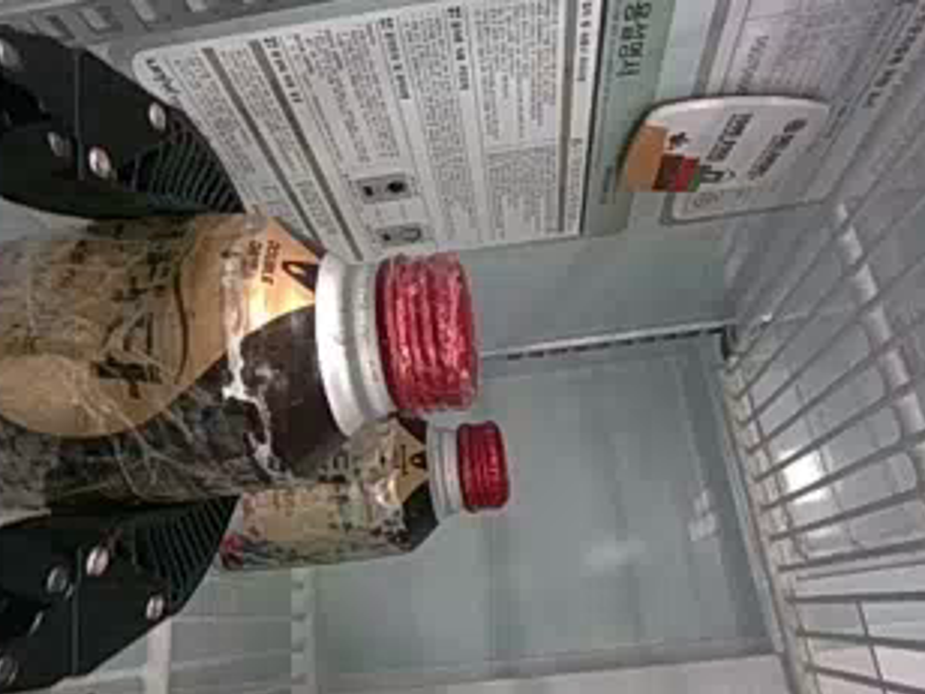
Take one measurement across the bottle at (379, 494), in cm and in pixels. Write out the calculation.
Physical span ≈ 12.7 cm
Opposite edges: (227, 568), (500, 436)
Span in pixels = √((500 - 227)² + (568 - 436)²) = 303 px
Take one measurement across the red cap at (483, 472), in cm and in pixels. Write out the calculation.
Physical span ≈ 3.4 cm
Opposite edges: (479, 426), (487, 510)
Span in pixels = √((487 - 479)² + (510 - 426)²) = 84 px
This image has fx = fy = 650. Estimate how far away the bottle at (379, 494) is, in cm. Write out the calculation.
Depth = focal length · physical span / span in pixels = 650 · 12.7 / 303 = 27.2 cm
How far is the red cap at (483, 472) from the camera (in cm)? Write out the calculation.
Depth = focal length · physical span / span in pixels = 650 · 3.4 / 84 = 26.3 cm
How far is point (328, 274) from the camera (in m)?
0.135
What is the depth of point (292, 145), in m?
0.230
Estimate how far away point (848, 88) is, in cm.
22.5
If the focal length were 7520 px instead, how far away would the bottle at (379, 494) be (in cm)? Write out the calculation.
Depth = focal length · physical span / span in pixels = 7520 · 12.7 / 303 = 315.2 cm
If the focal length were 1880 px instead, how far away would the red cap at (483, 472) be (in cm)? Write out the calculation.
Depth = focal length · physical span / span in pixels = 1880 · 3.4 / 84 = 76.1 cm
